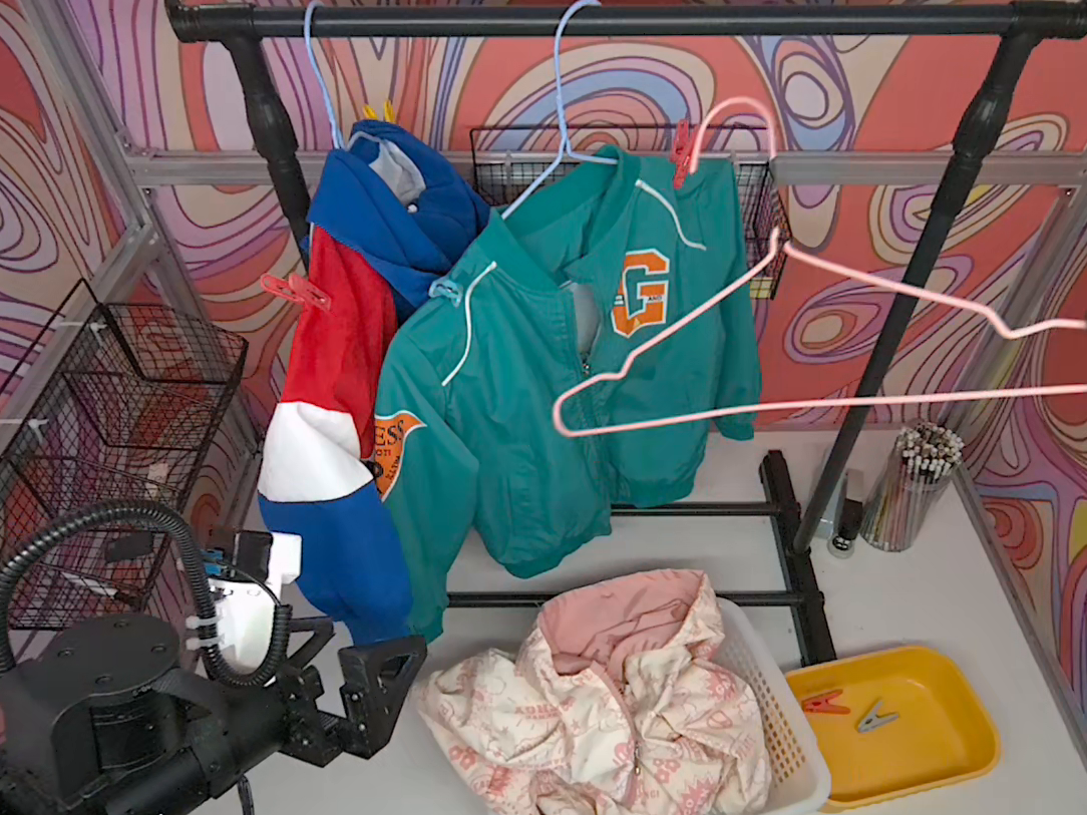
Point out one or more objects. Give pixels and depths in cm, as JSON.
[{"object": "red clothespin on pink jacket", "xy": [824, 702], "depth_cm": 91.8}, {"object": "small black bottle", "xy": [850, 519], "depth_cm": 105.5}, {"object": "white perforated plastic basket", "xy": [798, 786], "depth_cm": 79.7}, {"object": "red clothespin on blue jacket", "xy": [308, 293], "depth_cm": 54.8}, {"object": "cup of pencils", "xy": [925, 456], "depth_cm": 94.9}, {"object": "black clothes rack", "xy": [805, 529], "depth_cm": 99.4}]
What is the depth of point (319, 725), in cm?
43.5
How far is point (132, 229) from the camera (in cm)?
93.6
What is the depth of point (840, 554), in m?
1.070
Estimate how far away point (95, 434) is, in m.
0.820
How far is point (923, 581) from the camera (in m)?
1.048
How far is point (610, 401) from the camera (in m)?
0.817
